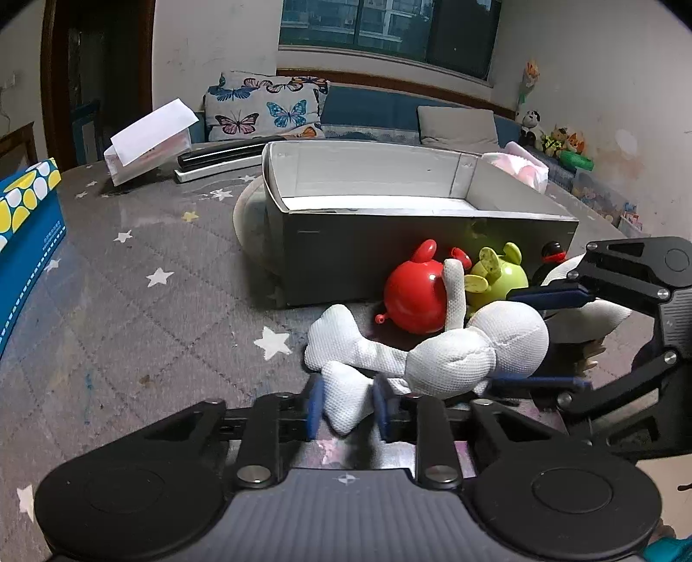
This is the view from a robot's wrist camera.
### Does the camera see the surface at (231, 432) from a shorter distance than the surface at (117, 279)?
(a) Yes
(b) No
(a)

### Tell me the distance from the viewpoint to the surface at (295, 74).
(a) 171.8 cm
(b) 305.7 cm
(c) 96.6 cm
(a)

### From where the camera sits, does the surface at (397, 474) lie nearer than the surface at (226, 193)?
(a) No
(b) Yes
(b)

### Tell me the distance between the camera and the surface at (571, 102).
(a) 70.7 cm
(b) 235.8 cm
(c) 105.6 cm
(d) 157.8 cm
(d)

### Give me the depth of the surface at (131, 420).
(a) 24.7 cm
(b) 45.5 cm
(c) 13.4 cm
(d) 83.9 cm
(c)

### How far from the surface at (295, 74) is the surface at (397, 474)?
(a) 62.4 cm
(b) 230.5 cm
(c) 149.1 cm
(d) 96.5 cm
(b)

